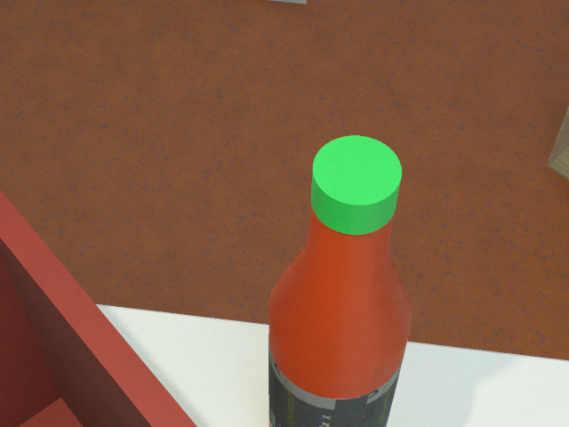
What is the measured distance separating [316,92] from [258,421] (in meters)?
1.42

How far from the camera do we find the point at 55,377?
18.85 inches

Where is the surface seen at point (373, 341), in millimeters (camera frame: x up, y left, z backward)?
(-50, -35, -365)

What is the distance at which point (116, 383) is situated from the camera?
1.101ft

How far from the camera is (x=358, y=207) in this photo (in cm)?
30.6

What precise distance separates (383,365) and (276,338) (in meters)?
0.04

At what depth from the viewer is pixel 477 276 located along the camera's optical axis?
63.95 inches

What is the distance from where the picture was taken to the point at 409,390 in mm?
518

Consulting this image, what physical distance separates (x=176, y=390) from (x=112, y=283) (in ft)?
3.66

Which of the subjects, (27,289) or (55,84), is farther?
(55,84)

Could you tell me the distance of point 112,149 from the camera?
178.4 centimetres

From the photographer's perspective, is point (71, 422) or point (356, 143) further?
point (71, 422)

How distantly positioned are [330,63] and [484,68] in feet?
1.04

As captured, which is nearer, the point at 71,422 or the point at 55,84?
the point at 71,422

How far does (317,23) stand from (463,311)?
0.75 m

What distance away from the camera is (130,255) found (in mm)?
1641

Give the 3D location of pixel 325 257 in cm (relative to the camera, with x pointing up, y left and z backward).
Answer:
(-1.6, -1.5, -33.5)

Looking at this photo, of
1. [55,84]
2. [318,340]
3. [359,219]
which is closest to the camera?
[359,219]

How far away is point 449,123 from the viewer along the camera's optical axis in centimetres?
183.4

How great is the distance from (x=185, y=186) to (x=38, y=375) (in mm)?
1262

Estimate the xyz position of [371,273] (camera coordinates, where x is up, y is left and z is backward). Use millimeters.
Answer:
(-22, -32, -342)

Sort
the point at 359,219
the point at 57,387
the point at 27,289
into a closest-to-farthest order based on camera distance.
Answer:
the point at 359,219
the point at 27,289
the point at 57,387

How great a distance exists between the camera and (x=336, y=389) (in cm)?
38.2
